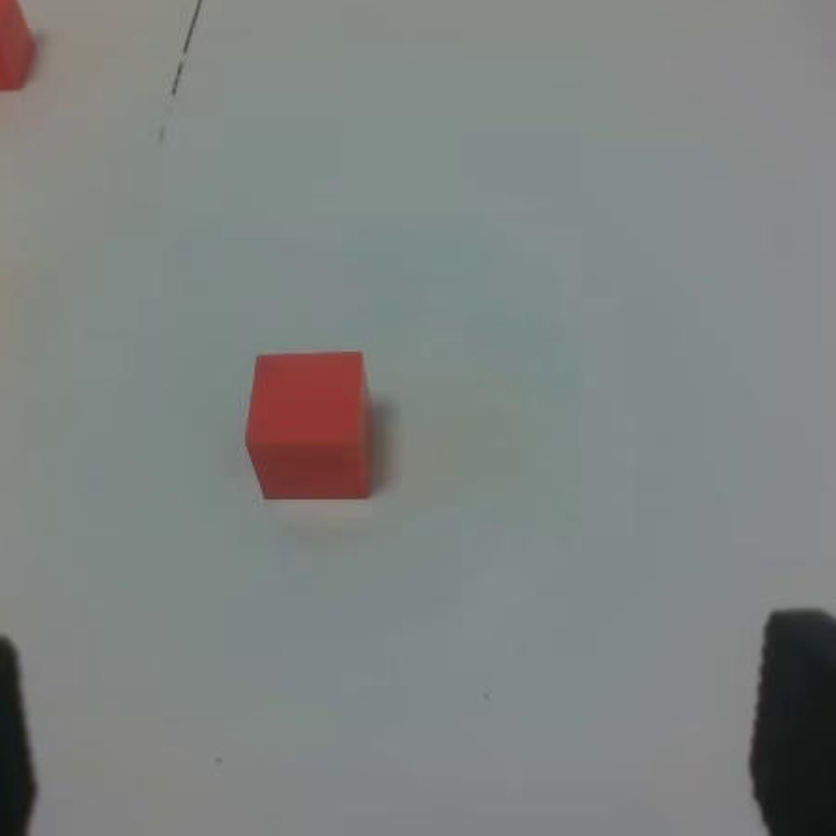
[request] I'm aiming for the red block at (311,410): left or right from here?
[reply] Left.
[request] How far must you still advance to be level with the red block at (311,410)?
[reply] Approximately 267 mm.
